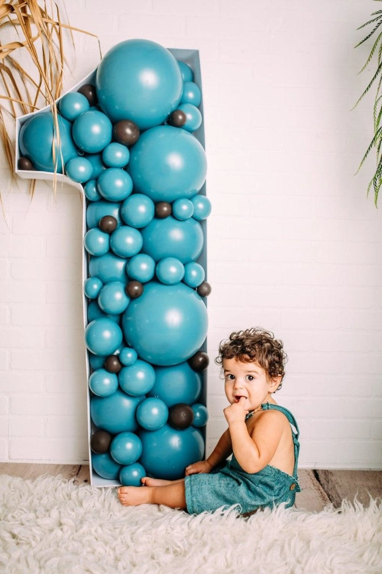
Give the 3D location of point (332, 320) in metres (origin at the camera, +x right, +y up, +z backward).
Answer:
(0.61, -0.14, -2.11)

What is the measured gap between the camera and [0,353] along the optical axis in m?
2.07

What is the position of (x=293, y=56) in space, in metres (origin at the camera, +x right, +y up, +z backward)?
(0.43, 0.95, -2.05)

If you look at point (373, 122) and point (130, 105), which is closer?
point (130, 105)

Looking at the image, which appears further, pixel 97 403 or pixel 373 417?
pixel 373 417

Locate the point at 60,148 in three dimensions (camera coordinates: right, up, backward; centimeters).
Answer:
(-43, 46, -164)

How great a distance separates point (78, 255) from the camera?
2.06m

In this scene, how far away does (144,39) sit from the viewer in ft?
5.44

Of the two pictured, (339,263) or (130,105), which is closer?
(130,105)

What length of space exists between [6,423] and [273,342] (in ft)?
3.96

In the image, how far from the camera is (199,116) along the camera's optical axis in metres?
1.78

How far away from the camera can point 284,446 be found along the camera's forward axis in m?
1.56

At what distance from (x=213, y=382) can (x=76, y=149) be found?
108cm

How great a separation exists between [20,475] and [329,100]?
196cm

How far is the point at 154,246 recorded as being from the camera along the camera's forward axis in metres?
1.68

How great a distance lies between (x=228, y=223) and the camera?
207 centimetres

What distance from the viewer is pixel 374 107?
1929 mm

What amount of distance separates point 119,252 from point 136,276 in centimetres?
10

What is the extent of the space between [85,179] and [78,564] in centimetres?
115

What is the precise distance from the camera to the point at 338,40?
204 cm

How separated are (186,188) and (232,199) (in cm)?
44
